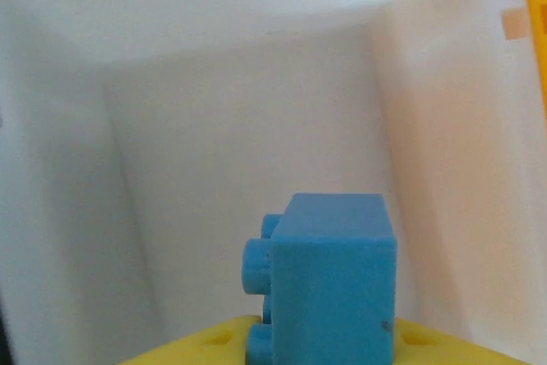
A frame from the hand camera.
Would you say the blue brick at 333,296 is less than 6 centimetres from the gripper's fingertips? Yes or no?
Yes
